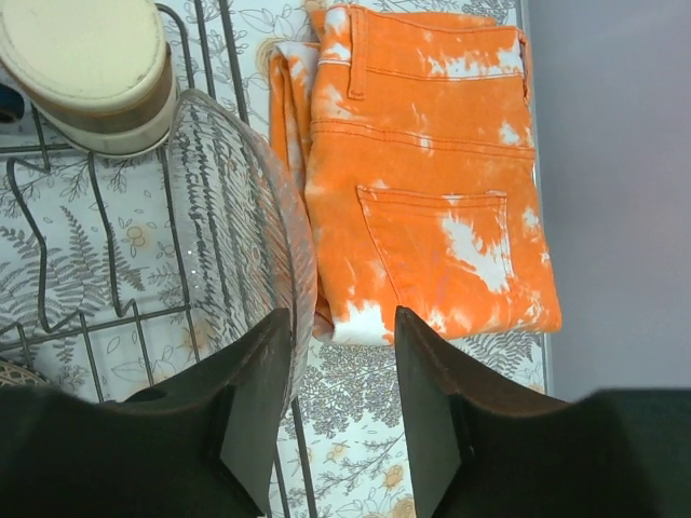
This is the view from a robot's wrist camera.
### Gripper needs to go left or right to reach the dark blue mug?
Left.

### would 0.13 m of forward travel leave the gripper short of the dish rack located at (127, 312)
No.

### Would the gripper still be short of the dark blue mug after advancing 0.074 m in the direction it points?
Yes.

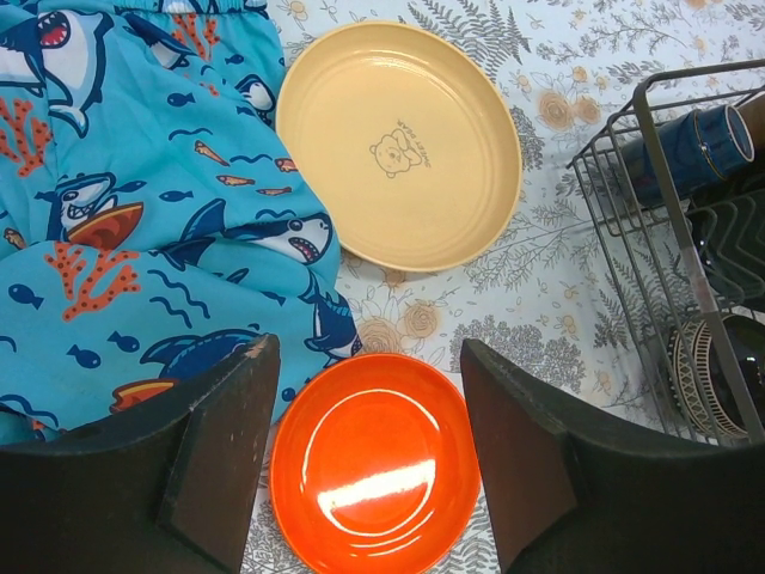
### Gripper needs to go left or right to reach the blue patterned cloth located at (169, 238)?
Left.

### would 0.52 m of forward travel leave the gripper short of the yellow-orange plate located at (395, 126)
No.

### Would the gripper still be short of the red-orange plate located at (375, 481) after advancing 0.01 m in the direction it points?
Yes.

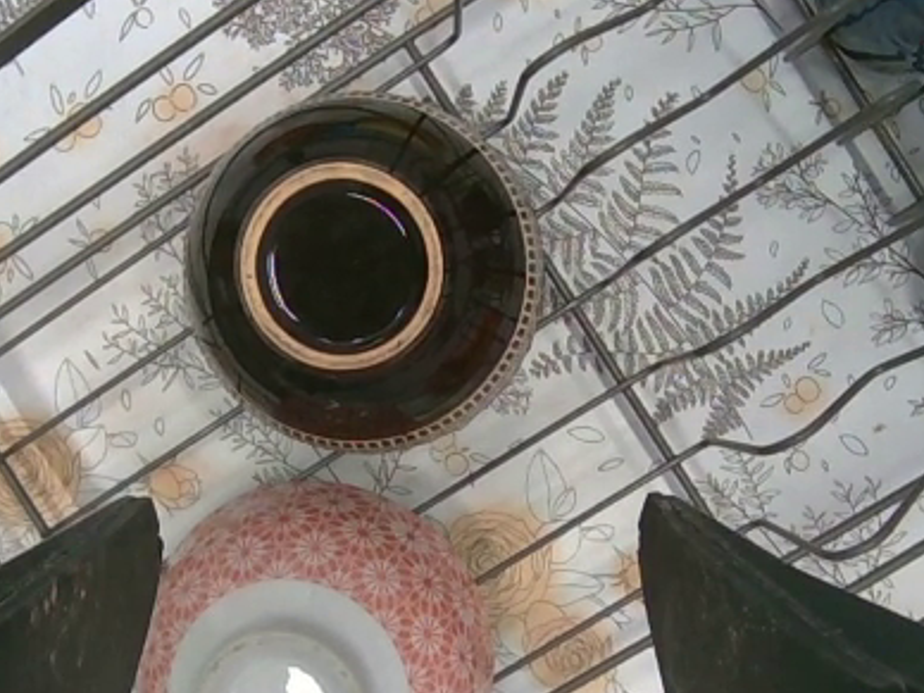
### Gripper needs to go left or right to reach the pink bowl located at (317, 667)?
Left.

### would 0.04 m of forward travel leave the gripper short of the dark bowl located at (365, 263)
Yes.

